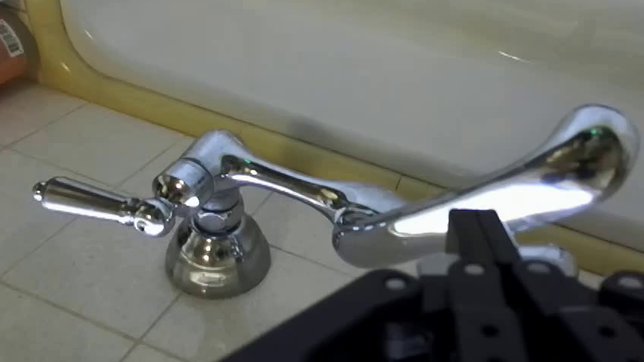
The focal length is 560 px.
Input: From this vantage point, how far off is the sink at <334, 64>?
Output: 55.6 centimetres
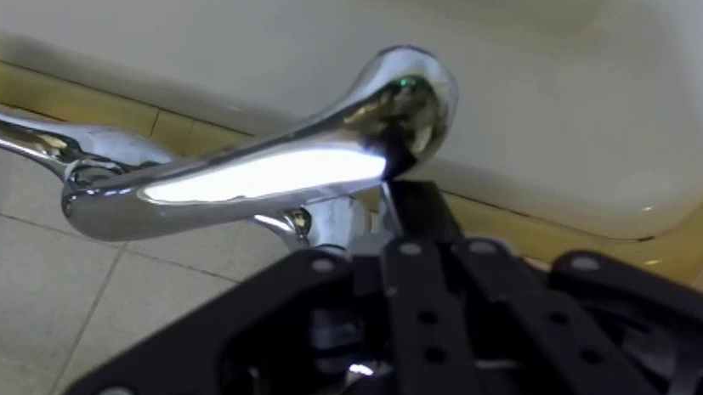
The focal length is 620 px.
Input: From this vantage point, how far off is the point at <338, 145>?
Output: 16.9 centimetres
